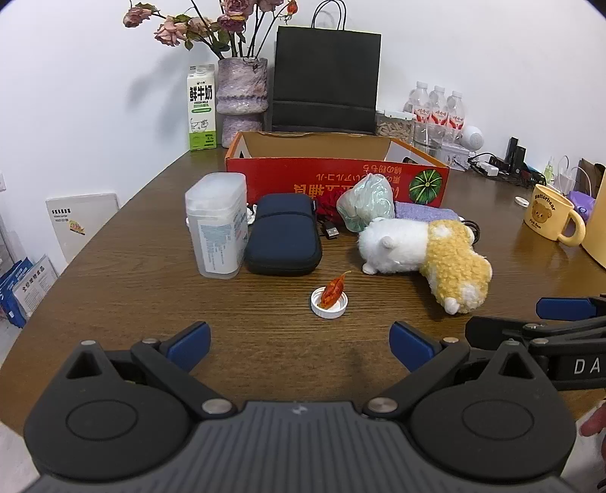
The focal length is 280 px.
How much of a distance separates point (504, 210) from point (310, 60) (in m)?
0.551

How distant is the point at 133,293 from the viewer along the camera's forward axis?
9.18 inches

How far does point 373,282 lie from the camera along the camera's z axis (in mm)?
266

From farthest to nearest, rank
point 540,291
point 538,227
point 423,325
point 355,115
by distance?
point 355,115, point 538,227, point 540,291, point 423,325

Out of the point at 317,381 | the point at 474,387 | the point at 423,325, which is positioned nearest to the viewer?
the point at 474,387

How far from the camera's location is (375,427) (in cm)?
5.1

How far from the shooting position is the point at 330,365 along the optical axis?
0.620 feet

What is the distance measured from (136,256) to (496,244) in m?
0.481

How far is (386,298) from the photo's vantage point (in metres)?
0.248

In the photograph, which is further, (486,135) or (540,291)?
(486,135)

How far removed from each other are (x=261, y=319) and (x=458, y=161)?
0.718m

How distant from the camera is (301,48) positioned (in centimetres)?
54.7

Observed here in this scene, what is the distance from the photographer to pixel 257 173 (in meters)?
0.352

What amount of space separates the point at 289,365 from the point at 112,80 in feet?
3.183

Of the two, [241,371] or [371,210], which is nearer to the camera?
[241,371]

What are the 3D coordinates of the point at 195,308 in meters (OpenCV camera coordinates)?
(-0.090, 0.047, 0.226)

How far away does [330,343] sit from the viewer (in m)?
0.205

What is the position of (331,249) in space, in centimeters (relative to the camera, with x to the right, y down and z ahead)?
(3.3, -0.4, 30.9)

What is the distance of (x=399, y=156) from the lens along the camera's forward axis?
54.1 cm

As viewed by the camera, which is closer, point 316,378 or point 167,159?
point 316,378

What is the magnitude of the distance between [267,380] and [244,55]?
2.255 feet

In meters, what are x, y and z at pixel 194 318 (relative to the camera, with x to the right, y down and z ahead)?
(-0.087, 0.053, 0.217)

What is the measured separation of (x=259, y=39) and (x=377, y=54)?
320 mm
